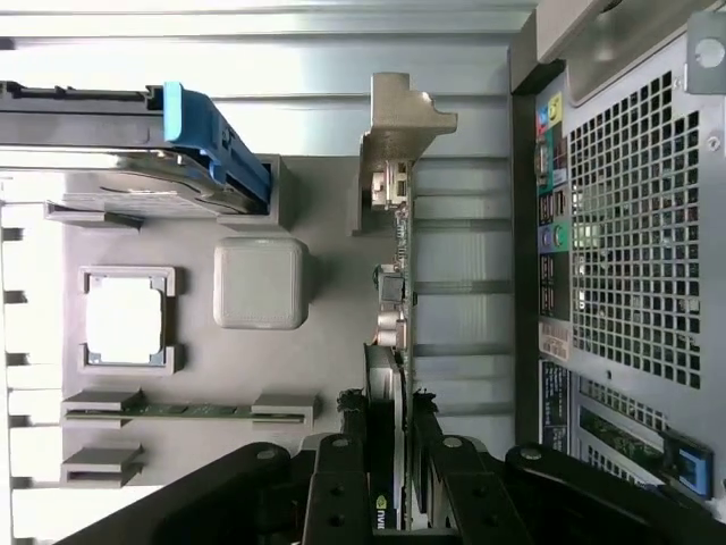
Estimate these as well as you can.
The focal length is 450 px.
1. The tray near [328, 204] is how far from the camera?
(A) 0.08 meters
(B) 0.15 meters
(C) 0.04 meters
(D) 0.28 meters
(D)
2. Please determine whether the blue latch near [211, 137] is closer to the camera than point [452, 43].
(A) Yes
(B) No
(A)
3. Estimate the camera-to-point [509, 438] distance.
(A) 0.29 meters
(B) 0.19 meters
(A)
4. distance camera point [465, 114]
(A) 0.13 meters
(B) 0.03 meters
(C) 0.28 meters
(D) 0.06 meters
(C)
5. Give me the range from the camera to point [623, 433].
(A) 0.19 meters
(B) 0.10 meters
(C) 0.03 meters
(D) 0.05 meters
(A)
